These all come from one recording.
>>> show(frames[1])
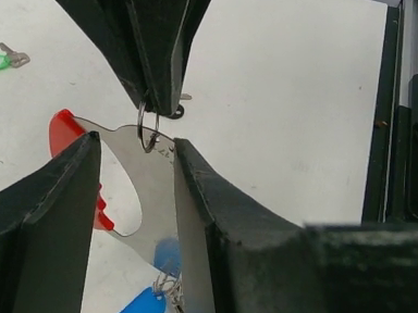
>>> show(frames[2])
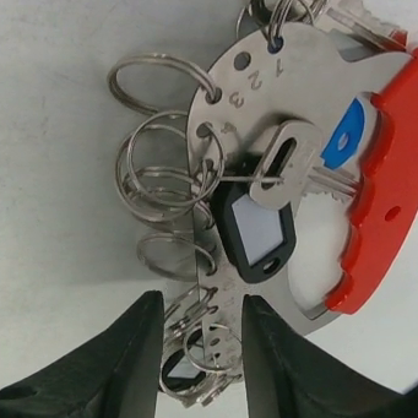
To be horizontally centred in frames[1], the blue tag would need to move right.
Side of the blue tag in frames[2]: right.
